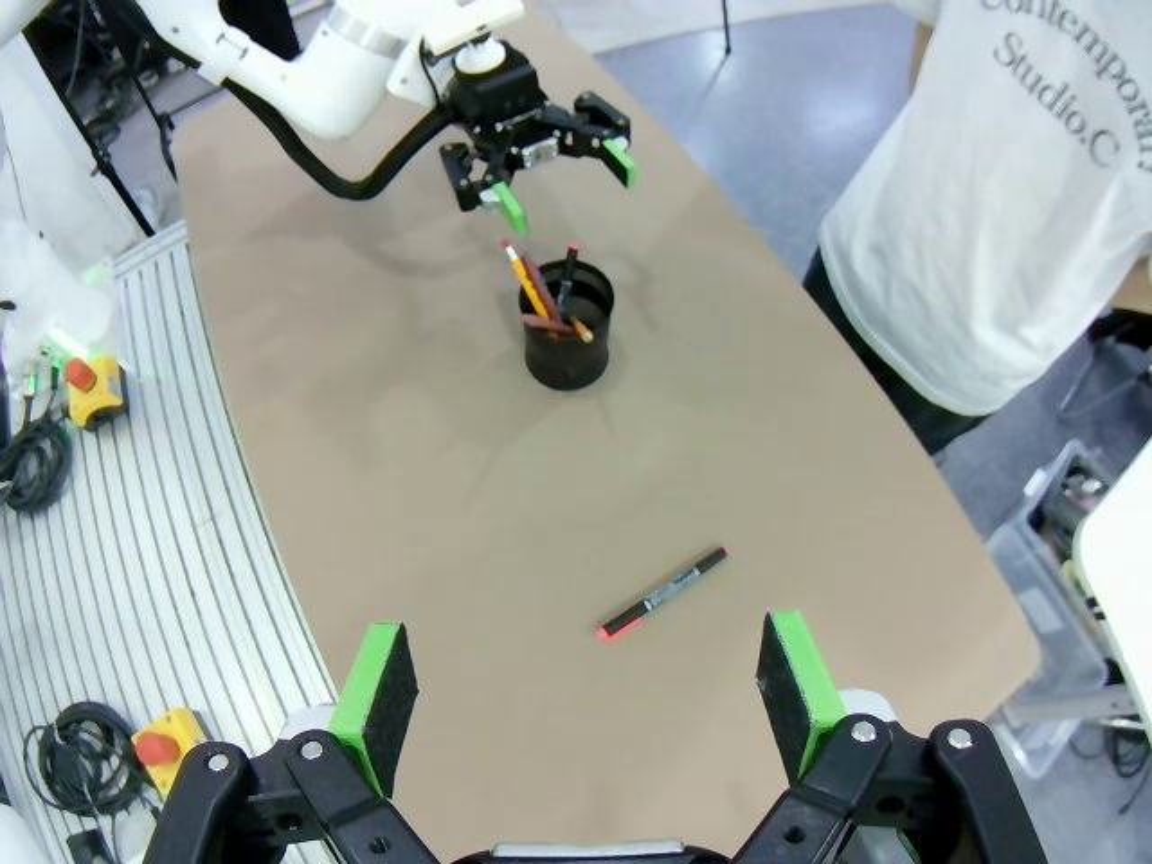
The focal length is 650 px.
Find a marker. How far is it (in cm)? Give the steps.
Position in the image: (665, 591)
Edge pixels: (600, 636), (726, 552)
Apparent size = sqrt((726 - 600)^2 + (636 - 552)^2) = 151 px
Actual size: about 13.2 cm
Distance = focal length * actual size / apparent size = 650 * 13.2 / 151 = 56.8 cm
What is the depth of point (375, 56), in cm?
49.9
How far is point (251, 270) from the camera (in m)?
0.683
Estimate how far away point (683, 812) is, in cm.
48.5
